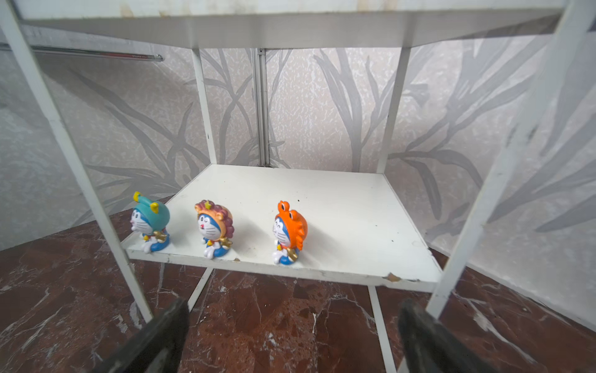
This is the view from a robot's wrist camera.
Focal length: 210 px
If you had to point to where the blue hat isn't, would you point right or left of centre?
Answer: right
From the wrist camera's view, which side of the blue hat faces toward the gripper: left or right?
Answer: right
